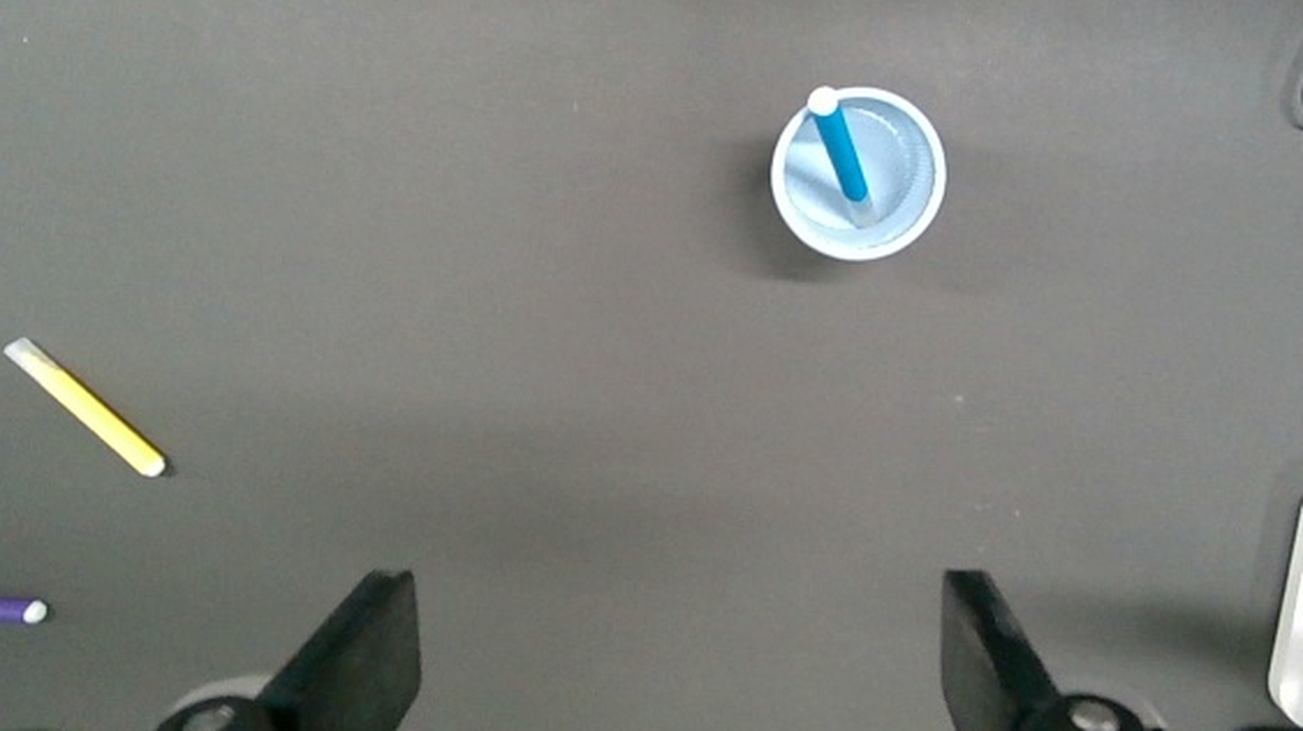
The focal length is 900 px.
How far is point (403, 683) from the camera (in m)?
0.146
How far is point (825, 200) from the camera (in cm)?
56.0
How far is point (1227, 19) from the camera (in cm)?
54.3
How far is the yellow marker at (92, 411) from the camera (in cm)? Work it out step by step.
True span ≈ 13.4 cm
Edge pixels: (13, 343), (161, 472)
Apparent span = √((161 - 13)² + (472 - 343)²) = 196 px
Depth = focal length · true span / apparent span = 900 · 13.4 / 196 = 61.5 cm
